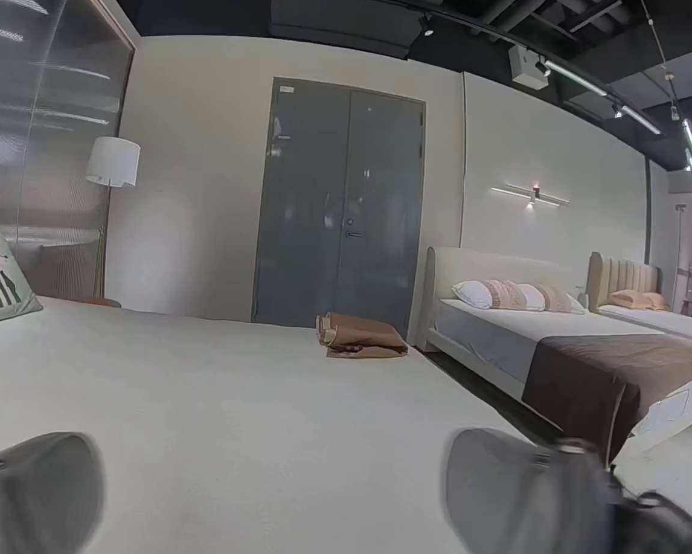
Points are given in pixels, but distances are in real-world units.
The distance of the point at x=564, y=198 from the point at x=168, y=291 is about 14.1 feet.
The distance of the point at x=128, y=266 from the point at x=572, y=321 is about 12.1 feet.
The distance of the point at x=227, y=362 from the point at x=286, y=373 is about 0.5 feet.
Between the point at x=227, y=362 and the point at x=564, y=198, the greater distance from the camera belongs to the point at x=564, y=198.
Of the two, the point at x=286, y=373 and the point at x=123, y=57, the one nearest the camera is the point at x=286, y=373.
